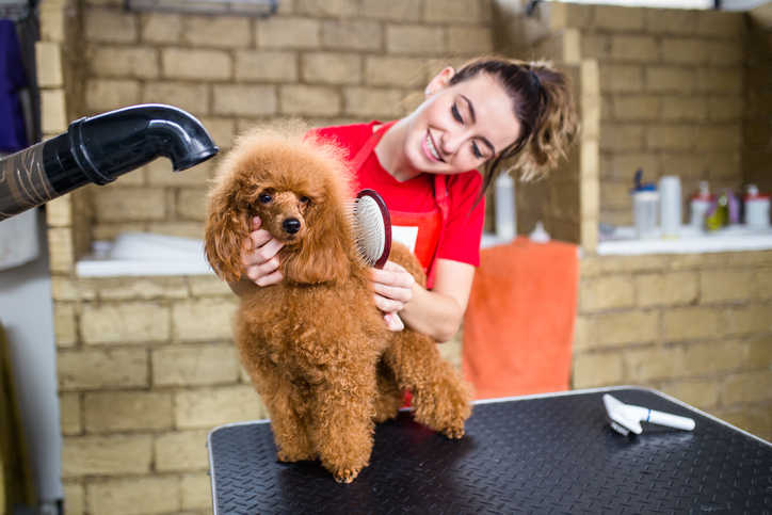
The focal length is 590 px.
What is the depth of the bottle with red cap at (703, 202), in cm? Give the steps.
Edge pixels: (708, 182), (693, 228)
Physical size ≈ 23.8 cm
Apparent size = sqrt((708 - 693)^2 + (228 - 182)^2) = 48 px
Distance from the camera = focal length * physical size / apparent size = 590 * 23.8 / 48 = 292.5 cm
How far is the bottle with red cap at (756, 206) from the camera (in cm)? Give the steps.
Edge pixels: (755, 184), (755, 229)
Physical size ≈ 21.1 cm
Apparent size = 229 - 184 = 45 px
Distance from the camera = focal length * physical size / apparent size = 590 * 21.1 / 45 = 276.6 cm
